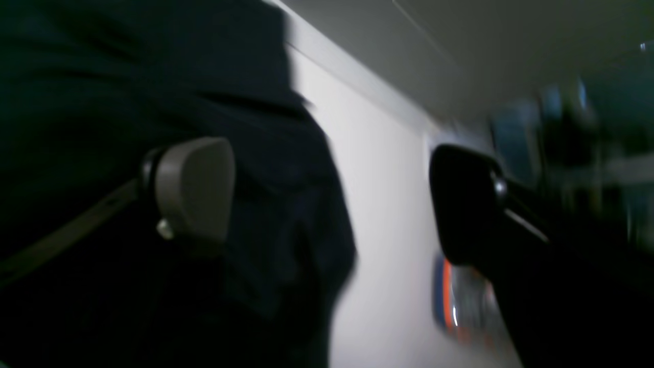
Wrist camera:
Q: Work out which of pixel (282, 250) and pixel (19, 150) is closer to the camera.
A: pixel (19, 150)
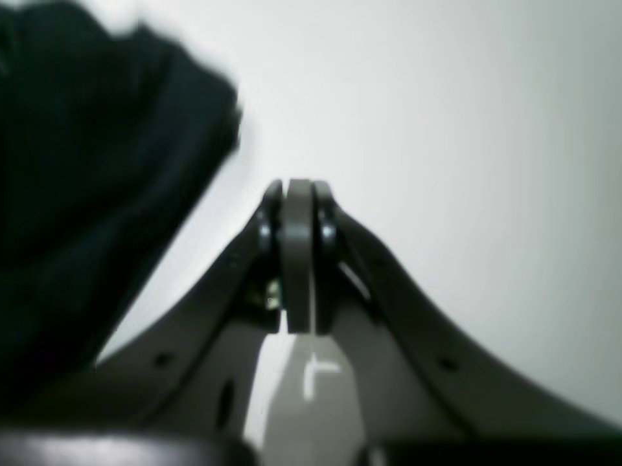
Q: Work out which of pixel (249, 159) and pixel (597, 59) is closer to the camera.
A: pixel (249, 159)
